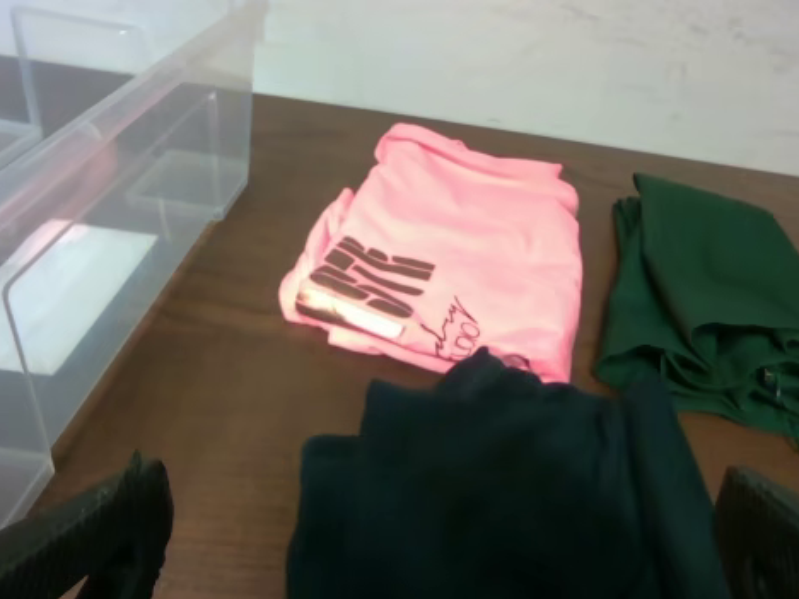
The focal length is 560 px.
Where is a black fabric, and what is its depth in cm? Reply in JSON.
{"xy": [507, 500], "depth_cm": 24.2}
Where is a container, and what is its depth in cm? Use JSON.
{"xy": [19, 193], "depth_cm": 17.2}
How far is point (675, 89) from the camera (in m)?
0.575
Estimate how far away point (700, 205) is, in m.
0.455
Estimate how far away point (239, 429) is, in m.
0.271
